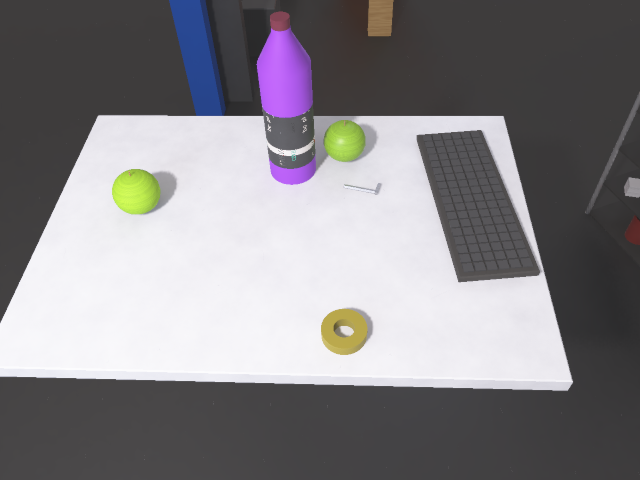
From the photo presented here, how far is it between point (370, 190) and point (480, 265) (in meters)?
0.250

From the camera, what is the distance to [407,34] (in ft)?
9.361

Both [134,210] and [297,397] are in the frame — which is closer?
[134,210]

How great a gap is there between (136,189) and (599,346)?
1389mm

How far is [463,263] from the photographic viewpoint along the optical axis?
3.088ft

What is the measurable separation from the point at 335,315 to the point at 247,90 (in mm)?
1809

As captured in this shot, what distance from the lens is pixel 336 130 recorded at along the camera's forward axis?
1082 millimetres

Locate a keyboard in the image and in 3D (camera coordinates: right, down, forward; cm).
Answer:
(475,208), at (27.1, -5.5, 101.5)

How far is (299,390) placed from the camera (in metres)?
1.642

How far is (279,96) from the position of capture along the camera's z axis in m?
0.945

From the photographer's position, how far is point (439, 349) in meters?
0.856

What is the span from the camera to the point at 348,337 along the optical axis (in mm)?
852

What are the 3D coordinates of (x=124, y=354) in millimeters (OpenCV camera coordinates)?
(-291, 170, 868)

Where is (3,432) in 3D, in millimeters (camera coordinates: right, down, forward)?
(-862, 525, 1589)

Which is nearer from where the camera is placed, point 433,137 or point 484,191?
point 484,191

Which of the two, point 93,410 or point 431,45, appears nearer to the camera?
point 93,410

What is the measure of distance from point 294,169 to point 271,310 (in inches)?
11.25

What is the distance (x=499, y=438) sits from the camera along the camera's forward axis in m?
1.535
